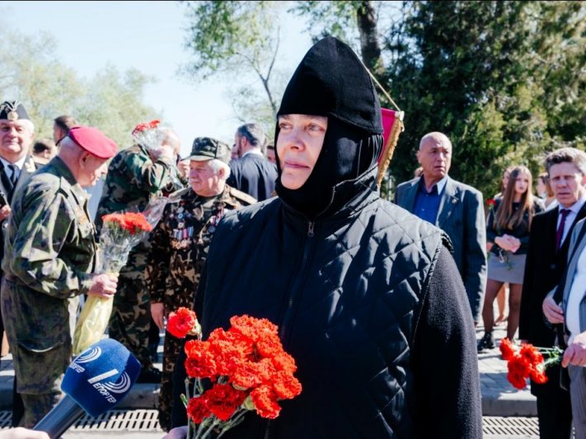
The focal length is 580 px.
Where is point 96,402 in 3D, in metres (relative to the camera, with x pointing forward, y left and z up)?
(1.89, 0.64, -0.59)

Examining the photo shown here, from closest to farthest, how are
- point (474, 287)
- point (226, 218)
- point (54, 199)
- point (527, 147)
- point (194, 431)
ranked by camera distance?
point (194, 431) → point (226, 218) → point (54, 199) → point (474, 287) → point (527, 147)

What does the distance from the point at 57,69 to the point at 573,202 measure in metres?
43.2

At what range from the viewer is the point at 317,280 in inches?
71.2

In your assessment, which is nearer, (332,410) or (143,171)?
(332,410)

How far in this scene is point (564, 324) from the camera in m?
3.69

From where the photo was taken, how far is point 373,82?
2030 mm

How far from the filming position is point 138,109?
50.3 meters

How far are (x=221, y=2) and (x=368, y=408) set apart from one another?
67.5ft

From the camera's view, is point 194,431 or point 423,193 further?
point 423,193

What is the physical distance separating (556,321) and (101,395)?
9.94 ft

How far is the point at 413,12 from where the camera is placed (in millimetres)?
17013

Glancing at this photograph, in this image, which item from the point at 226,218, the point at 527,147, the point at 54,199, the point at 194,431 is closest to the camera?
the point at 194,431

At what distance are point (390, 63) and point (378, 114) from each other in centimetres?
1579

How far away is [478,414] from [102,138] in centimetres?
310

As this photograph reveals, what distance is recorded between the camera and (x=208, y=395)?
4.99ft

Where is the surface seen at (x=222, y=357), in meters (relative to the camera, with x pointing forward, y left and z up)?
(1.51, 0.18, -0.36)

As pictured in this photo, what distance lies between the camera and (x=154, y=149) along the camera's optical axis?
5.86 m

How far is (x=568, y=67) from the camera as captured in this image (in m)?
17.2

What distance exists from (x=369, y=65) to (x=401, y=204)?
1223 cm

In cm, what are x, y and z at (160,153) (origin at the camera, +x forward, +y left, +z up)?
(586, 134, 67)

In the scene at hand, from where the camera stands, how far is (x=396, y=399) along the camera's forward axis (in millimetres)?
1714
